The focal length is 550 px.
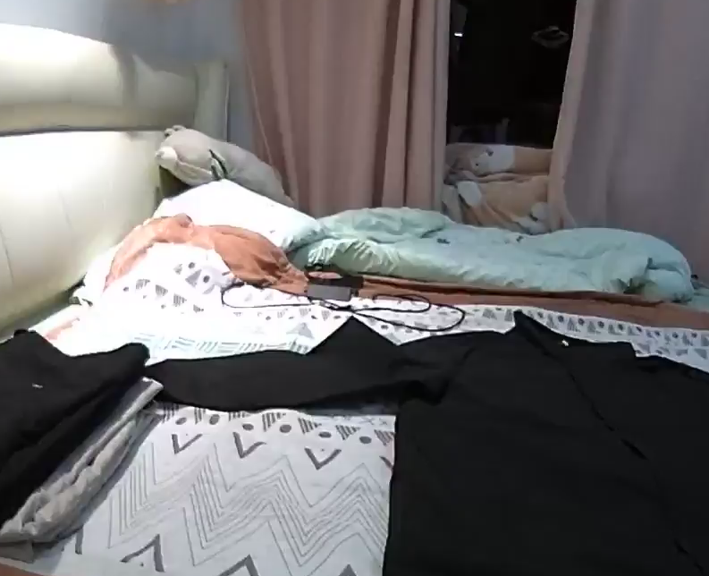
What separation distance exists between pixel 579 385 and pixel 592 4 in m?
1.496

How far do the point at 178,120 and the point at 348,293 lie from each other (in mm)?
984

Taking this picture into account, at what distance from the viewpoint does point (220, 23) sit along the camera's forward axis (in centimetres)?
187.8

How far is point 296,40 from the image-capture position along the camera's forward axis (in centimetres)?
183.4

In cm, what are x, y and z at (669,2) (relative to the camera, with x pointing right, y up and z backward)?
(103.8, 110.2, -154.7)

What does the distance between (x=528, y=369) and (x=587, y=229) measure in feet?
3.472

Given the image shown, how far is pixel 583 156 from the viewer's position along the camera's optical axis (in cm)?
168.4

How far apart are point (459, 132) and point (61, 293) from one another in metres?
1.602

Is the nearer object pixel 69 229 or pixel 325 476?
pixel 325 476

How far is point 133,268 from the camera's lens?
109.5cm

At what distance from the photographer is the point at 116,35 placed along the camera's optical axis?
1.418 meters

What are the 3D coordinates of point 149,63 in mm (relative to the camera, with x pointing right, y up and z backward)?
(-612, 701, -1482)

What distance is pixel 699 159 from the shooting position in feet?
5.391

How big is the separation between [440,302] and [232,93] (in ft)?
4.093

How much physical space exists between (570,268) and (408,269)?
461 mm

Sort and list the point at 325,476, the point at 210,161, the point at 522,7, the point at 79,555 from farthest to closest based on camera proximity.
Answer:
1. the point at 522,7
2. the point at 210,161
3. the point at 325,476
4. the point at 79,555

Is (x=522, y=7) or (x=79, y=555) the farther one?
(x=522, y=7)

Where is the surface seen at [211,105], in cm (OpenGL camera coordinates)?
(-51.0, 66.9, -185.4)

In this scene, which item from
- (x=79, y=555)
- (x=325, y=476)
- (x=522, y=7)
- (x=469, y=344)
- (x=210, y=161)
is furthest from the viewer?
(x=522, y=7)

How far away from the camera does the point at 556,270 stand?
4.650 ft

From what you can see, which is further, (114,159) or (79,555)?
(114,159)

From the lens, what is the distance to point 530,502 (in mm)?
440

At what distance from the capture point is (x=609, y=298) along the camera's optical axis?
1264 millimetres
